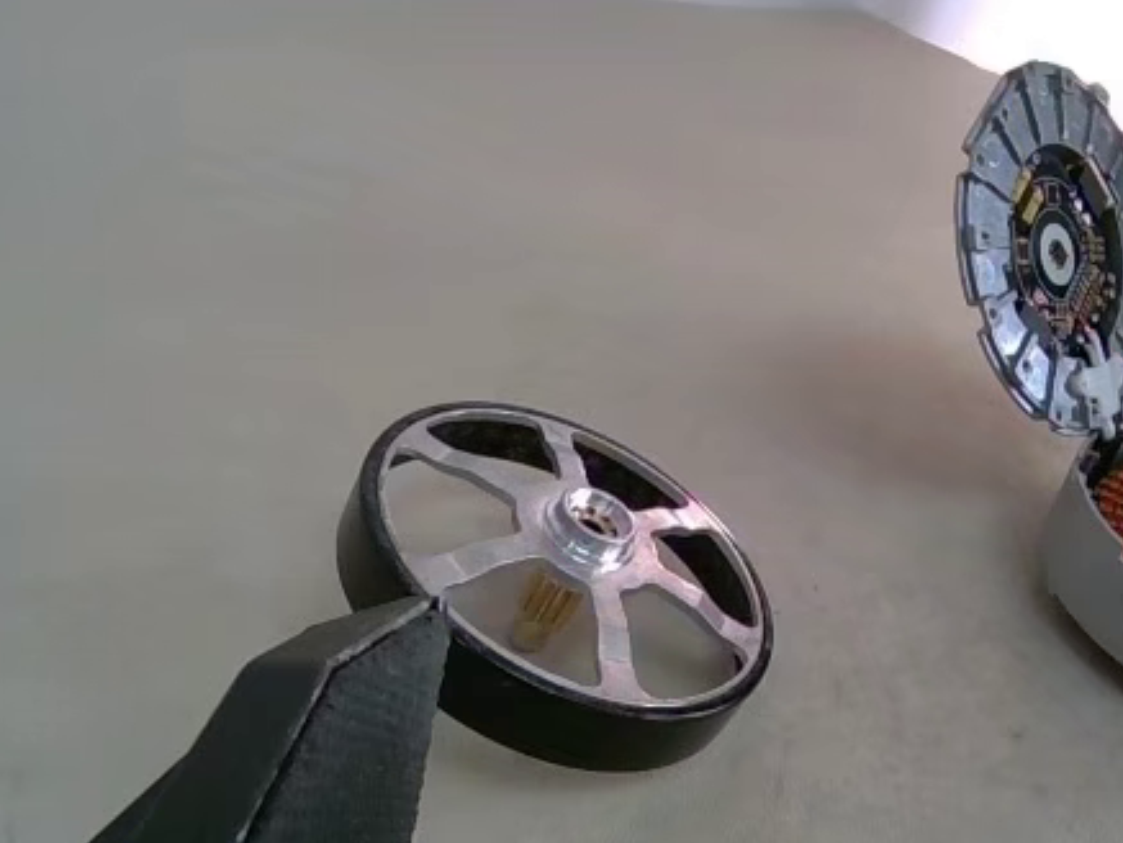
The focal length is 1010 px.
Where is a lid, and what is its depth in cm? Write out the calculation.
Position in the image: (1057, 230)
Opposite edges: (1049, 66), (1075, 433)
Apparent size = √((1075 - 1049)² + (433 - 66)²) = 368 px
True size ≈ 8.9 cm
Distance from the camera = focal length × true size / apparent size = 1010 × 8.9 / 368 = 24.4 cm
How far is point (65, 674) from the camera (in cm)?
16.7
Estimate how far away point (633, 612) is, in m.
0.201
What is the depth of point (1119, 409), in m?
0.254
